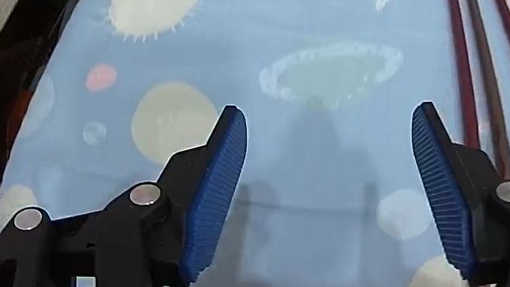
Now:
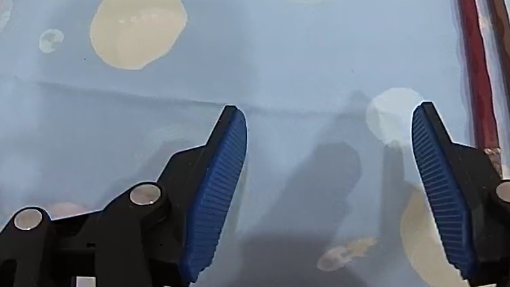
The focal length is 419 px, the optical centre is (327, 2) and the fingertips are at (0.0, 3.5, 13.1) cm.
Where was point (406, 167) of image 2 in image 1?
[409, 255]
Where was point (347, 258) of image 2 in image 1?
out of view
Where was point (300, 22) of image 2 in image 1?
[320, 128]
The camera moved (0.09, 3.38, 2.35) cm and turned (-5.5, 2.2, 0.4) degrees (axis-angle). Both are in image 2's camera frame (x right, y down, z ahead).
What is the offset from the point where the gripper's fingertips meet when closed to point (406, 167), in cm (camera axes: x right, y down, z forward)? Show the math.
In image 1: (409, 255)
Lens distortion: too large to triangulate
Depth ≈ 14.1 cm
Right of the camera ≈ 2.9 cm
Down from the camera ≈ 5.9 cm
Offset = (right, down, depth) − fingertips = (2.9, 5.9, 14.1) − (0.0, 3.5, 13.1) = (2.9, 2.4, 1.0) cm
Between the fingers? no
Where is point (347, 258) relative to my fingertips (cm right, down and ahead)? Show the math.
In image 1: out of view, so can't triangulate
Depth ≈ 12.2 cm
Right of the camera ≈ 0.7 cm
Down from the camera ≈ 8.6 cm
Offset = (right, down, depth) − fingertips = (0.7, 8.6, 12.2) − (0.0, 3.5, 13.1) = (0.7, 5.1, -0.9) cm
Between the fingers? no
